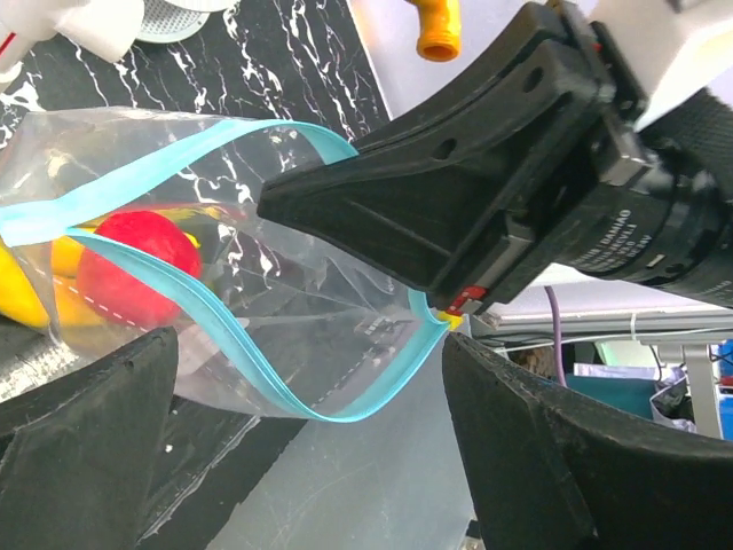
I'm wondering how far pixel [517, 500] is from pixel [123, 389]. (in mm) 83
I'm wondering how far pixel [566, 252] is from pixel [525, 338]. (in mm) 734
I'm wondering how far pixel [282, 456] is from pixel [546, 235]. (in mm) 417
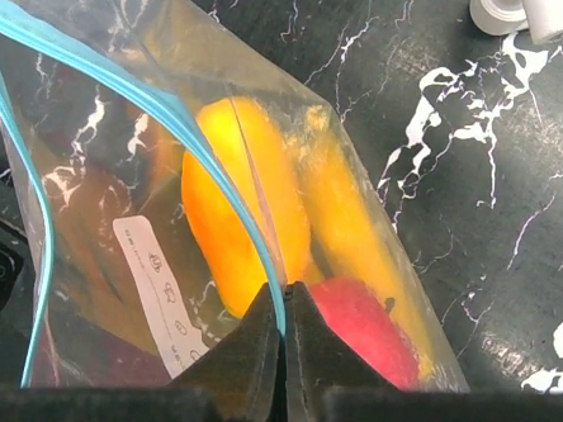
I'm wondering how far pixel [433, 75] is from pixel [463, 95]. (in mm) 22
I'm wondering how far pixel [505, 72] is from pixel [216, 24]. (in mm) 181
I'm wondering how far pixel [365, 22] is from pixel [487, 199]. (in mm) 132
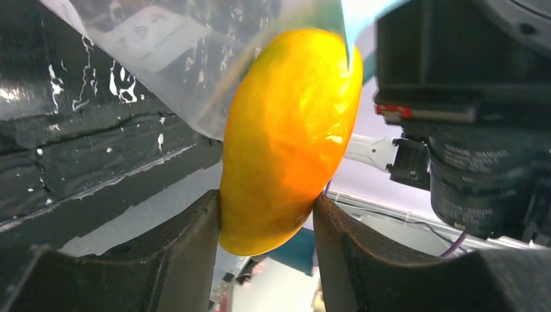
I'm wondering how far pixel [198, 242] is from pixel [393, 220]. (in mm) 838
I'm wondering how far pixel [313, 212] is from pixel [17, 147]. (in mm) 280
I'm wondering how far pixel [296, 60] is from pixel [176, 251]. (in mm) 73
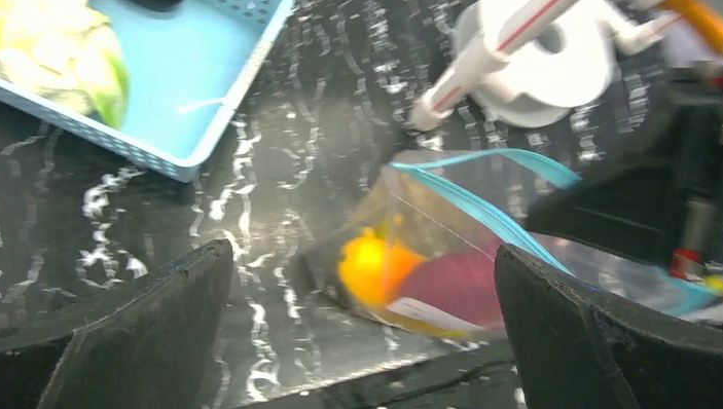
I'm wondering how far pixel [130, 336] is from pixel [147, 149]. (in mm) 299
I'm wondering how far pixel [448, 329] is from pixel [0, 20]. (in mm) 413
I'm wondering how far pixel [372, 67] is from pixel [41, 180]. (in mm) 360
